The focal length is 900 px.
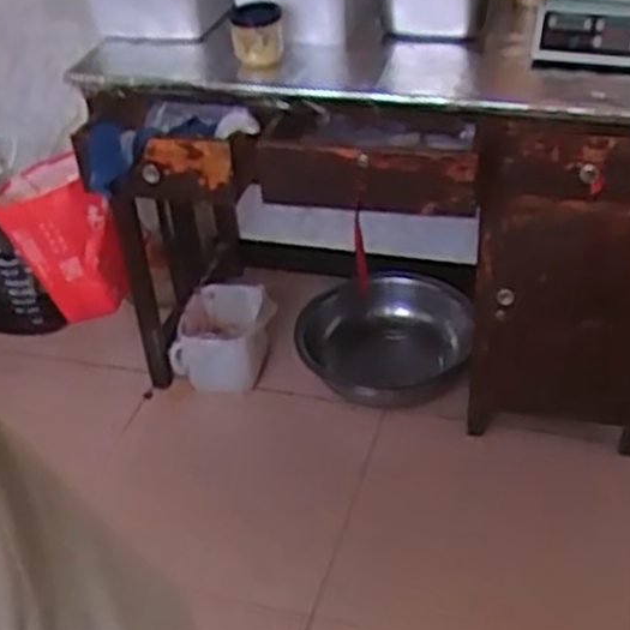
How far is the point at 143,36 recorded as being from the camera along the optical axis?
1.91 meters

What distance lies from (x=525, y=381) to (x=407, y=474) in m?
0.33

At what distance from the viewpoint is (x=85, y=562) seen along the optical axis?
1.095 ft

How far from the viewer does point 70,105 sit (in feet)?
8.00

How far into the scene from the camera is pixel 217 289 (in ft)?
7.31

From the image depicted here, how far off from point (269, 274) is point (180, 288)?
1.063 ft

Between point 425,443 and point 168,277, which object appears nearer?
point 425,443

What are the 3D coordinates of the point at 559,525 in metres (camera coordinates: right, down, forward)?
(0.510, 0.438, 1.825)

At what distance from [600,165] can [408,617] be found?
90.9 cm

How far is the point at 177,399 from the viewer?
2.20 m

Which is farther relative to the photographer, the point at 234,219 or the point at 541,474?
the point at 234,219

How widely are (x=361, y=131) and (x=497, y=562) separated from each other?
0.92m

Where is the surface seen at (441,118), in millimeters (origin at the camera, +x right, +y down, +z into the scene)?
(236, -367, 1680)

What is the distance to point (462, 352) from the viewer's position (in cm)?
206.9

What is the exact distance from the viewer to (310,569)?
5.811 feet

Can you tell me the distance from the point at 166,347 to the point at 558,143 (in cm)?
103.1

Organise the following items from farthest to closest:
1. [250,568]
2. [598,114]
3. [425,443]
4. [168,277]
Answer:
[168,277] → [425,443] → [250,568] → [598,114]

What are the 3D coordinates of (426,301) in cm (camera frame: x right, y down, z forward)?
(27.5, -3.2, 219.6)

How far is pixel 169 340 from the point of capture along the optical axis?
2.12 meters

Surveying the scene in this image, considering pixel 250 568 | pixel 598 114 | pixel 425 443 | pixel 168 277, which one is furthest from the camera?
pixel 168 277

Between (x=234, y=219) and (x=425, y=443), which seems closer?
(x=425, y=443)

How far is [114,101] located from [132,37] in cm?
16.1

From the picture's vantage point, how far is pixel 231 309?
7.361 ft
